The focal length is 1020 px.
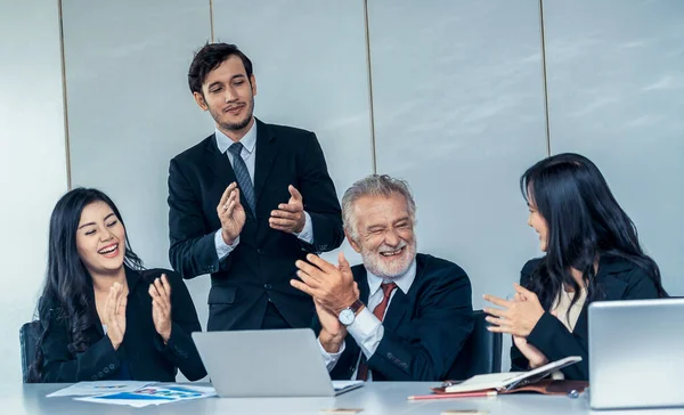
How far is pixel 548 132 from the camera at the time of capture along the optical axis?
527 centimetres

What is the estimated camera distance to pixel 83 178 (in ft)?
18.6

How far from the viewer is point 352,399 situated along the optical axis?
8.52ft

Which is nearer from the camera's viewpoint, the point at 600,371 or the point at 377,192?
the point at 600,371

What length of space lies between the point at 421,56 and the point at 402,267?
217 centimetres

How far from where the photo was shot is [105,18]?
569 cm

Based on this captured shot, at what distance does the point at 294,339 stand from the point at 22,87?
367 cm

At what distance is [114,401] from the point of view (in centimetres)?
282

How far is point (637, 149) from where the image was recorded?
17.0ft

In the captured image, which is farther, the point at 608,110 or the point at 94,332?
the point at 608,110

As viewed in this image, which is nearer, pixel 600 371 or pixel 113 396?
pixel 600 371

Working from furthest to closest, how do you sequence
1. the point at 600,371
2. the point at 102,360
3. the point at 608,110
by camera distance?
the point at 608,110 > the point at 102,360 > the point at 600,371

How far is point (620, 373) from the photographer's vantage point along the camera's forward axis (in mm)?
2170

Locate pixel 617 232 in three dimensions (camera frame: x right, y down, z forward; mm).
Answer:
(811, 72, 3004)

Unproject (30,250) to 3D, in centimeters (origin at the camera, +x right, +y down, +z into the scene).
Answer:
(-174, 24, 569)

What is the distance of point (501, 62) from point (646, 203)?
3.42 feet

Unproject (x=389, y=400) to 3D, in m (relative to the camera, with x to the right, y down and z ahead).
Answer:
(0.12, 0.48, 2.55)

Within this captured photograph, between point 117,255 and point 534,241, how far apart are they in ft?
7.65

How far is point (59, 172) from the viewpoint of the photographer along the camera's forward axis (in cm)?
570

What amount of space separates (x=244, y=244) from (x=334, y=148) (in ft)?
4.69

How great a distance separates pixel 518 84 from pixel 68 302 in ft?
8.65

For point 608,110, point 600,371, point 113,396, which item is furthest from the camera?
point 608,110

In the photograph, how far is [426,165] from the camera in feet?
17.7
